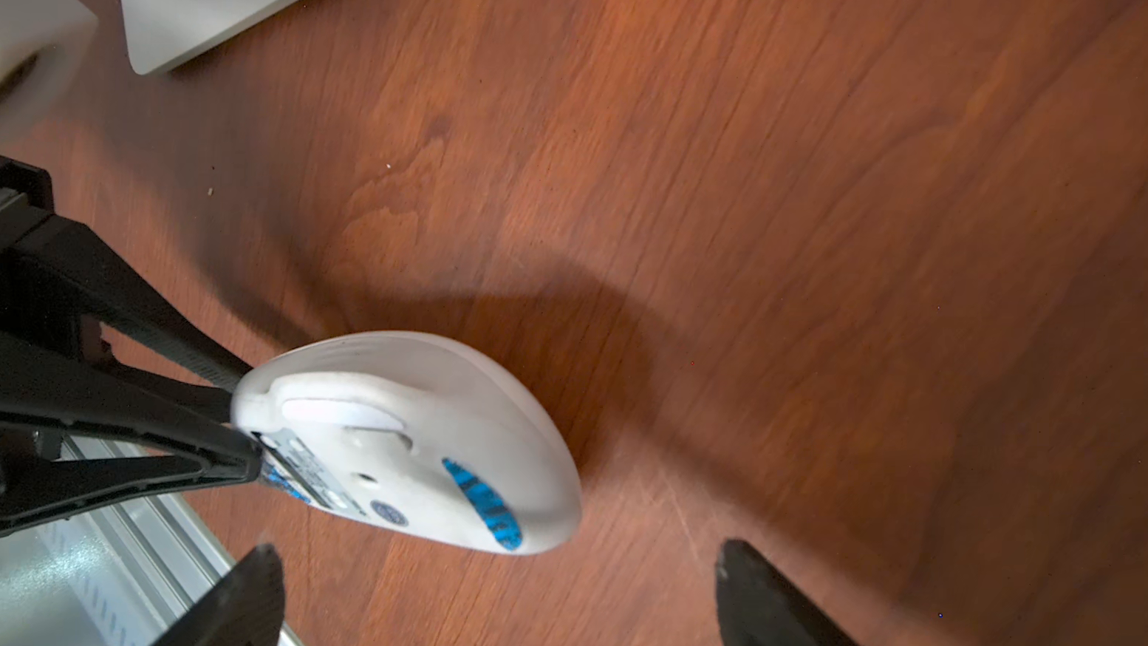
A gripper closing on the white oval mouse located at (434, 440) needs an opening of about 0.054 m.
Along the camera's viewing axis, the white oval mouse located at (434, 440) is 0.115 m out.
